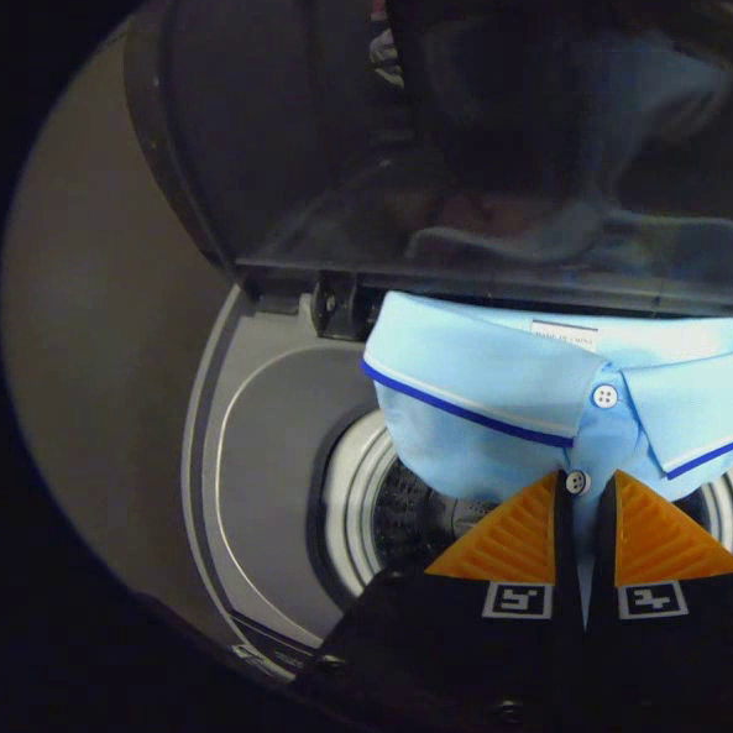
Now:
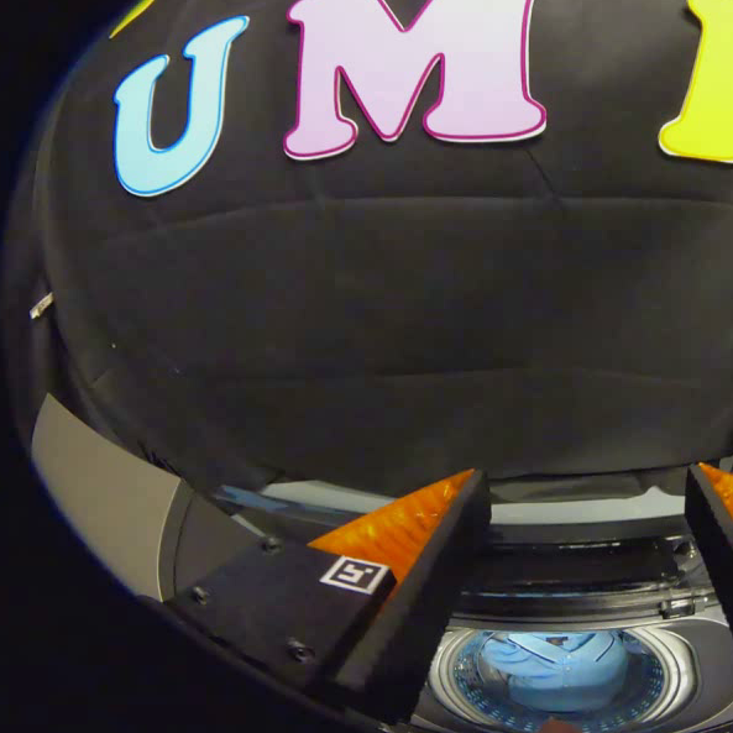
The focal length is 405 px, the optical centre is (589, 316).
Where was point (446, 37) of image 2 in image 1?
out of view
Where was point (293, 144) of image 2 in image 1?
out of view
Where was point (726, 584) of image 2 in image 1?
on the gripper
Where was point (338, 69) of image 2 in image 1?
out of view
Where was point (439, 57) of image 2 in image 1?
out of view
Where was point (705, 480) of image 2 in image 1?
on the gripper
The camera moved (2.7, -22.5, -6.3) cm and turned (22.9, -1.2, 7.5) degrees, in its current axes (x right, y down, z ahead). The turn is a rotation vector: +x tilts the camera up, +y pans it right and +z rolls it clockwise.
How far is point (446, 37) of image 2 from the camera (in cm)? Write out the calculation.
In image 1: out of view, so can't triangulate
Depth by eye ~ 35.2 cm
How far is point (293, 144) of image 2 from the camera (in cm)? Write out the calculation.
In image 1: out of view, so can't triangulate
Depth by eye ~ 38.2 cm
